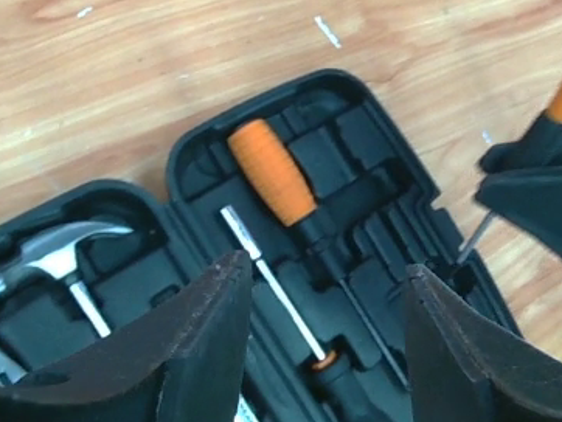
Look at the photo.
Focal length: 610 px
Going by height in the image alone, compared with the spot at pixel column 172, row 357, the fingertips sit higher.
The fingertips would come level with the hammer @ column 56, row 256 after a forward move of 8.0 cm.
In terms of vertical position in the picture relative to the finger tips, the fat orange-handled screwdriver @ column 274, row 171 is further up.
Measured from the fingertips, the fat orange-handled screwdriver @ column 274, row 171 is 19.6 cm away.
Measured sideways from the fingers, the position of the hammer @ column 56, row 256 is 13.1 cm to the left.
